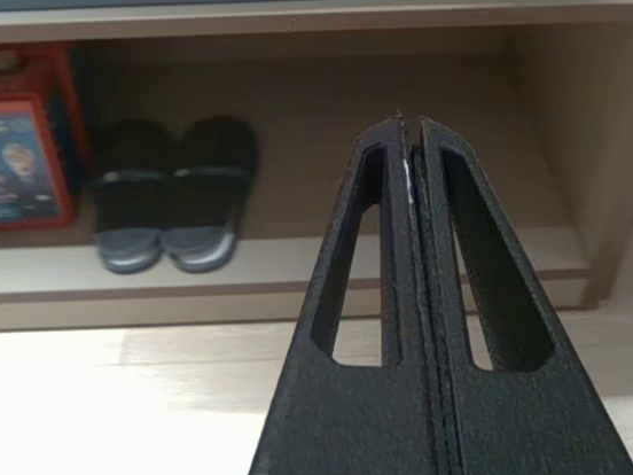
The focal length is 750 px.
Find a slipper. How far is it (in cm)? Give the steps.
Position in the image: (217, 157)
Opposite edges: (174, 185), (245, 203)
Span in the image = sqrt((245 - 174)**2 + (203 - 185)**2) = 73 px
True span ~ 9.5 cm
Distance from the camera = focal length * true span / span in the image = 750 * 9.5 / 73 = 97.6 cm
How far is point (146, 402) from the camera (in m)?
0.853
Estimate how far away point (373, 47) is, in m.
1.239
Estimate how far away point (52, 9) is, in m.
0.675
